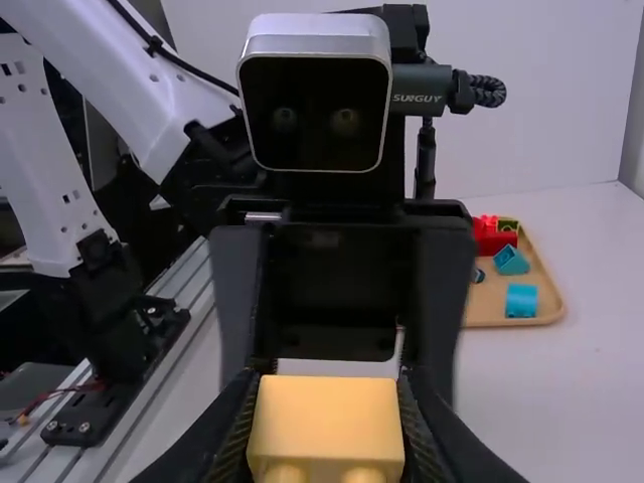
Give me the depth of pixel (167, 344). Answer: Roughly 0.508 m.
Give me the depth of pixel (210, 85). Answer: Roughly 0.272 m.
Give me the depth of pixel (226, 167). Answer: Roughly 0.237 m.
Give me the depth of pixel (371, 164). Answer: Roughly 0.133 m.
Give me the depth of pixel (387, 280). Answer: Roughly 0.154 m.
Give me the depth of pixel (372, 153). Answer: Roughly 0.129 m.
